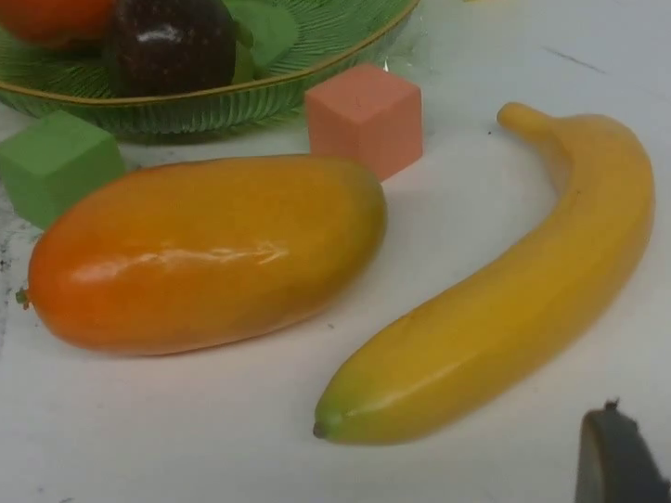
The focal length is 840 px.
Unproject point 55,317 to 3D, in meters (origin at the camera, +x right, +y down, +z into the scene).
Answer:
(-0.087, 0.021, 0.266)

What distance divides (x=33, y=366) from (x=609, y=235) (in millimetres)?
202

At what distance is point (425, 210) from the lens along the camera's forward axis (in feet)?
1.120

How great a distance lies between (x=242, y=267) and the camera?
0.863 feet

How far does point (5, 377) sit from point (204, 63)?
155 millimetres

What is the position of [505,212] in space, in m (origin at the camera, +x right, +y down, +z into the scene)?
(0.068, -0.016, 0.336)

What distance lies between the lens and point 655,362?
272 millimetres

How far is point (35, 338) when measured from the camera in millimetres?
306

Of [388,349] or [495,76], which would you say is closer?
[388,349]

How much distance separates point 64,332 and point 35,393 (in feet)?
0.104

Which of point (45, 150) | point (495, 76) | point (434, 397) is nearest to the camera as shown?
point (434, 397)

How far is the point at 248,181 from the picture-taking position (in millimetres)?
279

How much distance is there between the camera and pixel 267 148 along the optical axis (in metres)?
0.384

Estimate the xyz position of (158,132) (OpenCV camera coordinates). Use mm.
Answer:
(-77, -52, 372)

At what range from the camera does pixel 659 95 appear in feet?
1.279

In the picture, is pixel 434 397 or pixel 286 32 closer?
pixel 434 397

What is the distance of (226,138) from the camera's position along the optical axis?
0.390 metres

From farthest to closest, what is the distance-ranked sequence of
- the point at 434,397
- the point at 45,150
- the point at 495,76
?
the point at 495,76
the point at 45,150
the point at 434,397

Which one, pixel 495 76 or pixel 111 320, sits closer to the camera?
pixel 111 320

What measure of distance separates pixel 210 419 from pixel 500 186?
0.513ft

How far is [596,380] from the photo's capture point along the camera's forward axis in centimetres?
26.9

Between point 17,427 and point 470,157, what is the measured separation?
0.685 ft

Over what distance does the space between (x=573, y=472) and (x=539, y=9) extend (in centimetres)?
29.6
